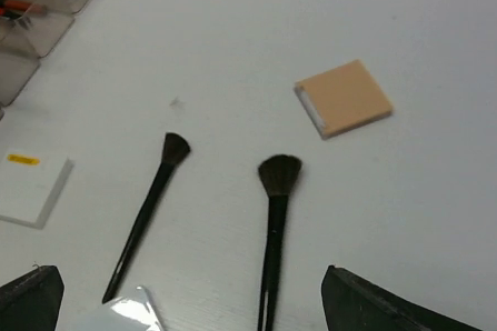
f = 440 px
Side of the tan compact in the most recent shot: right.
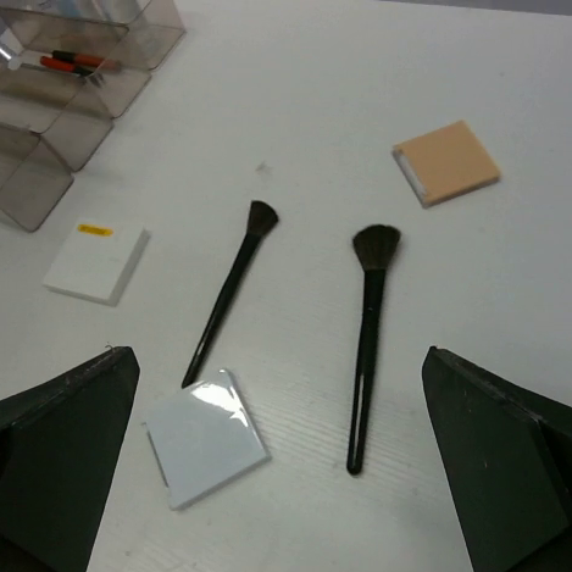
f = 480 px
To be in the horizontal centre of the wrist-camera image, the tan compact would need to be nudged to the left.
